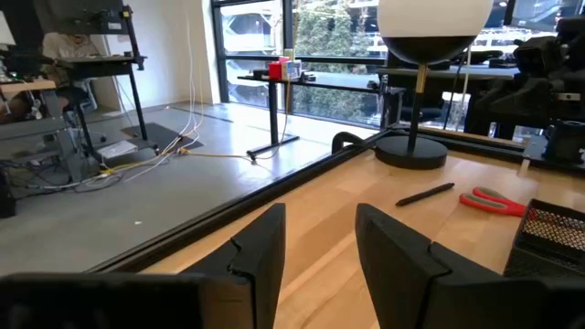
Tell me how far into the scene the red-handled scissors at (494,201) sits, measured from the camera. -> 1.5 ft
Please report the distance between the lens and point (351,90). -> 6.8 ft
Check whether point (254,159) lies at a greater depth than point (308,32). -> No
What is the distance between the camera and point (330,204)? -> 1.6 ft
